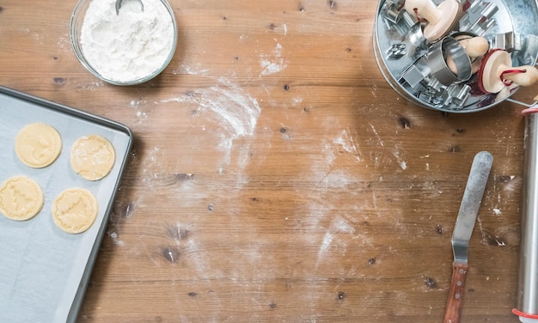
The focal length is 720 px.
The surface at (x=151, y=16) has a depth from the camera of 101.0 centimetres.
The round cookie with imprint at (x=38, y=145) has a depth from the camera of 101.0 centimetres.
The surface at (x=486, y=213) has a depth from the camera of 106.6 centimetres.
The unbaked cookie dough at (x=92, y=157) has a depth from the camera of 101.3 centimetres.
